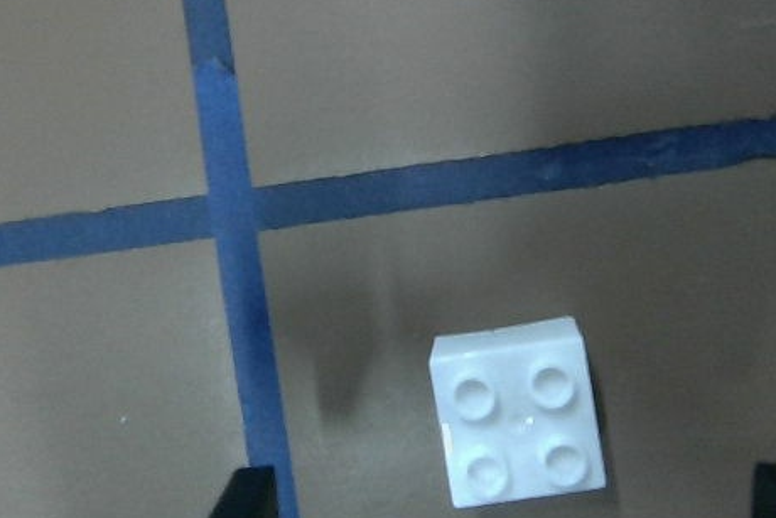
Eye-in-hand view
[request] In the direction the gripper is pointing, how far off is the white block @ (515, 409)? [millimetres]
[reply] 9 millimeters
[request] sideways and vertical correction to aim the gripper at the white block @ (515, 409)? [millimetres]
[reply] 0 millimeters left / 10 millimeters up
